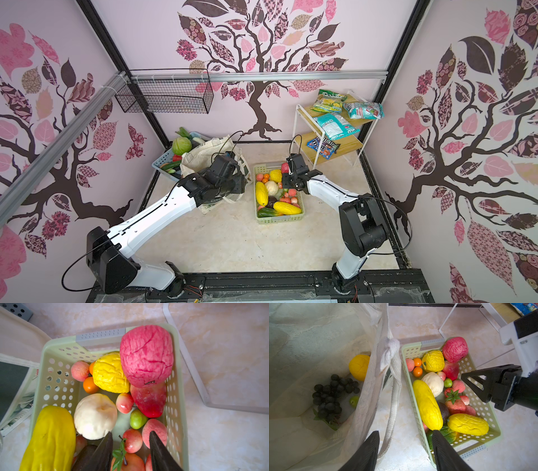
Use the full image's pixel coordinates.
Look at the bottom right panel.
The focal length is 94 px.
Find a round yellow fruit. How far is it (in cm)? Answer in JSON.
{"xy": [359, 367], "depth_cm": 24.4}
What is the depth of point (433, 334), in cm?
39.5
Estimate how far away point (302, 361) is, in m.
0.199
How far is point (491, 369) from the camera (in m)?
0.179
